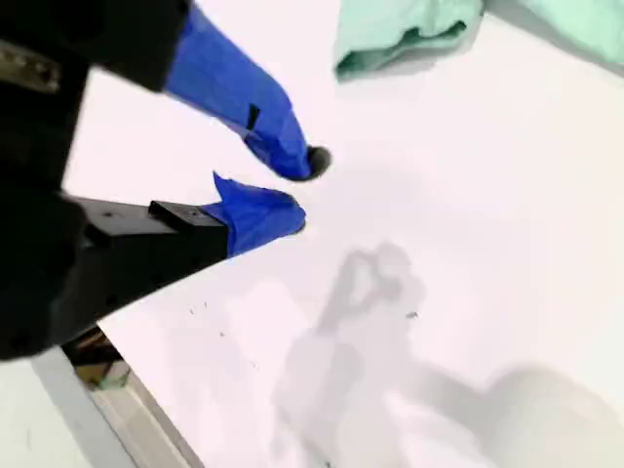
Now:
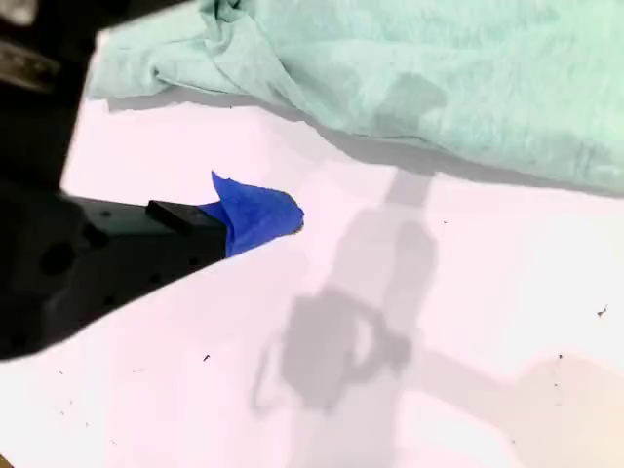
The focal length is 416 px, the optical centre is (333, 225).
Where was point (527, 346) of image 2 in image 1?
out of view
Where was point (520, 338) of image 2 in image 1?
out of view
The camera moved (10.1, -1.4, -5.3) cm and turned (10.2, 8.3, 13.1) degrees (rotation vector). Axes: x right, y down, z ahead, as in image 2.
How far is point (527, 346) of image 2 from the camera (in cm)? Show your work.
Match in image 1: out of view, so can't triangulate
Depth by eye ≈ 13.6 cm
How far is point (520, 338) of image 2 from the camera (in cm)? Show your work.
Match in image 1: out of view, so can't triangulate
Depth by eye ≈ 13.8 cm
